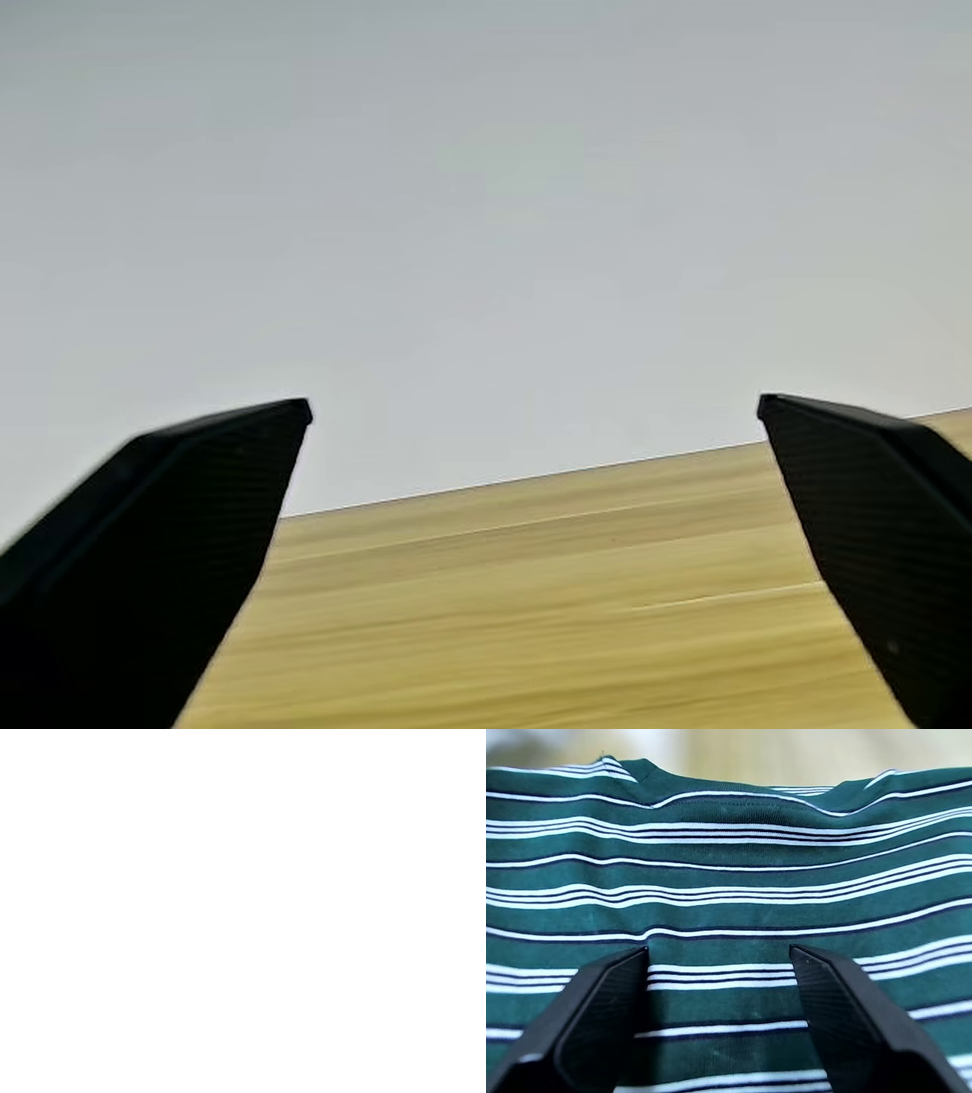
the striped fabric at <729, 895> camera range	115 millimetres
point <701, 987> camera depth	92 millimetres
measured distance the striped fabric at <729, 895> to point <805, 803>	69 millimetres
point <826, 790> z-depth	149 millimetres
point <826, 790> to point <555, 902> dist	169 millimetres
